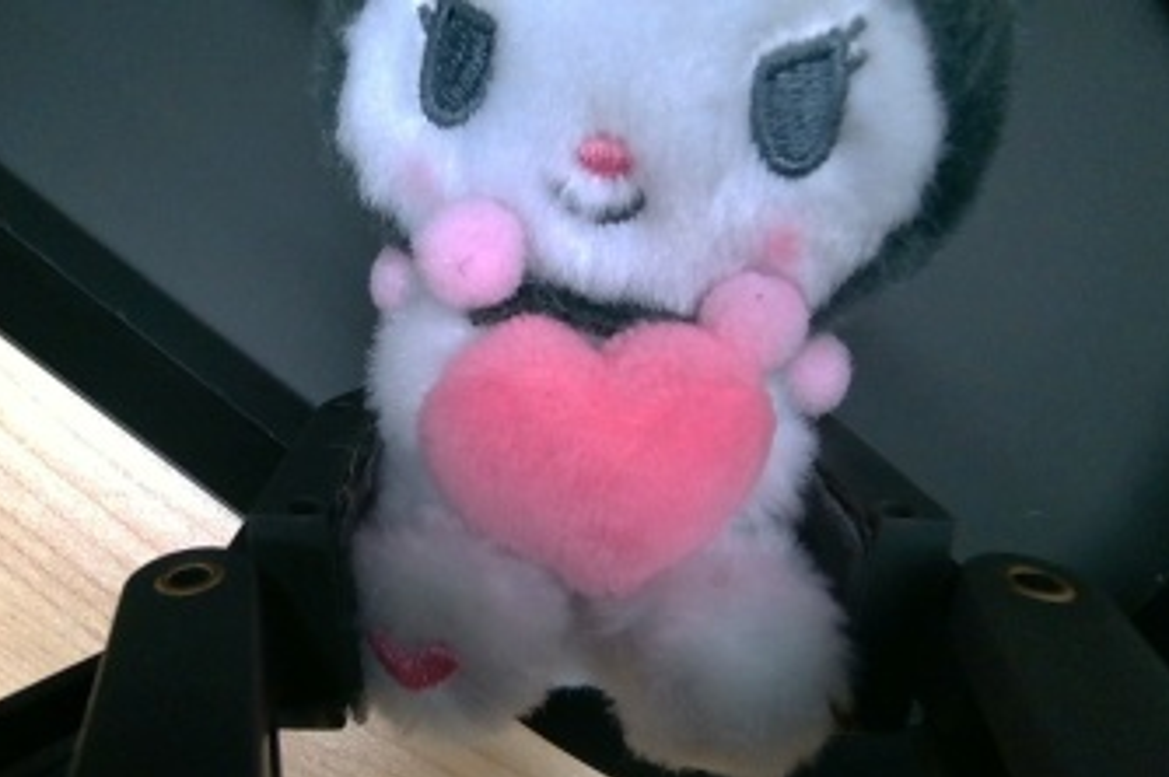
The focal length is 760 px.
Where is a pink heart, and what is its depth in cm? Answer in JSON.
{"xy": [593, 446], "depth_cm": 5.9}
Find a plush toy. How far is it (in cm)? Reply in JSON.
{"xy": [656, 169], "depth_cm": 6.0}
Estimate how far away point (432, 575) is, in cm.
6.4
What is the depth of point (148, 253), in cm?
12.4
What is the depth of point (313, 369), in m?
0.13
